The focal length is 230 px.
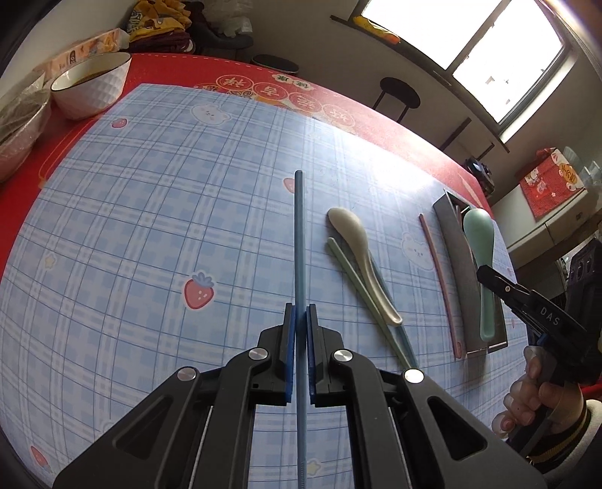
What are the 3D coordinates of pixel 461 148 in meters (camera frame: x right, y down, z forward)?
(1.157, -0.722, 1.240)

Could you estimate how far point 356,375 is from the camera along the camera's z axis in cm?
6.6

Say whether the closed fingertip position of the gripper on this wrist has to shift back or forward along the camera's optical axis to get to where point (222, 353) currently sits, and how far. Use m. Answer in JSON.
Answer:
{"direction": "forward", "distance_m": 0.025}

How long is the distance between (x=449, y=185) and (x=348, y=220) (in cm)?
41.3

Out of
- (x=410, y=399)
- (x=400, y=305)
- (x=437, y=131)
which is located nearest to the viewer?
(x=410, y=399)

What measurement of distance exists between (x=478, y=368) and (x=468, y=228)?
23.1 centimetres

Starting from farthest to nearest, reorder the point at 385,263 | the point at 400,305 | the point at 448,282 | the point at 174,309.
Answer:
the point at 448,282 > the point at 385,263 > the point at 400,305 > the point at 174,309

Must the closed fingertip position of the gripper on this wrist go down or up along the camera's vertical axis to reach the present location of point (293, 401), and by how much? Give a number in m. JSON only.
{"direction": "down", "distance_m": 0.085}

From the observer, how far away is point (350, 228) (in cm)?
23.9

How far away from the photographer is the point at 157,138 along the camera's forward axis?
0.223 meters

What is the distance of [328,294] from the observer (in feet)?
0.697

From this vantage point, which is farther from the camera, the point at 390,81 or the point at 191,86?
the point at 390,81

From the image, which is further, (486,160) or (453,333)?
(486,160)

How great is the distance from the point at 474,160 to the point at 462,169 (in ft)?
2.613

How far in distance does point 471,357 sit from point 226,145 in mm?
449

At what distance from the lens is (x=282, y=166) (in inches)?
10.66

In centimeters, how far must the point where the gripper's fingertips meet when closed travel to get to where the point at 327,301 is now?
8.3

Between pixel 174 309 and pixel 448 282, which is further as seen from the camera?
pixel 448 282

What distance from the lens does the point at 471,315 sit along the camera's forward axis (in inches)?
10.04

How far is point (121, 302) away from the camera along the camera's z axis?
0.459 ft

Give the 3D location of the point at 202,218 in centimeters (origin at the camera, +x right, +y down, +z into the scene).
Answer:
(-8.9, -2.9, 20.1)

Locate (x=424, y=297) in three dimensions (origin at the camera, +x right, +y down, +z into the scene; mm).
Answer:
(159, 60, 259)

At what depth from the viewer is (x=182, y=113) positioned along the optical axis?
25.8 cm

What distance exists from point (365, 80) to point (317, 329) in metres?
1.329

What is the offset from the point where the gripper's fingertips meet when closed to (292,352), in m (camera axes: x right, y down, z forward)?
(-0.002, 0.005, -0.046)

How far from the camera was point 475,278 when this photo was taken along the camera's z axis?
26.1 cm

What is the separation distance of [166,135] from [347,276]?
27.3 centimetres
